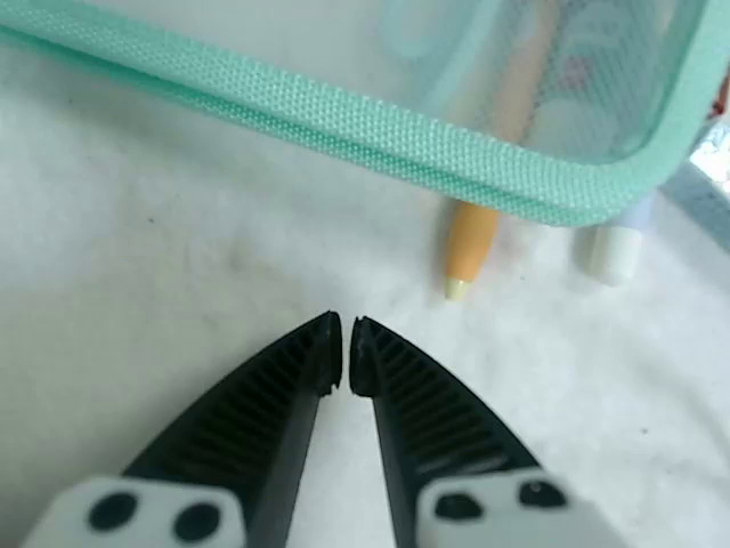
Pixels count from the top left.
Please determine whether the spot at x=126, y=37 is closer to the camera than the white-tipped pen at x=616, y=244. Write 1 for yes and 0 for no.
1
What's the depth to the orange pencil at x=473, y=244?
14 cm
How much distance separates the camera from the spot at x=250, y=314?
14 cm
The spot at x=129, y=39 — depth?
12 cm
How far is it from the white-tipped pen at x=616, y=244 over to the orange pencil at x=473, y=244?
4 cm
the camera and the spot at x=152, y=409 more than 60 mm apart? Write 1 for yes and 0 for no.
1
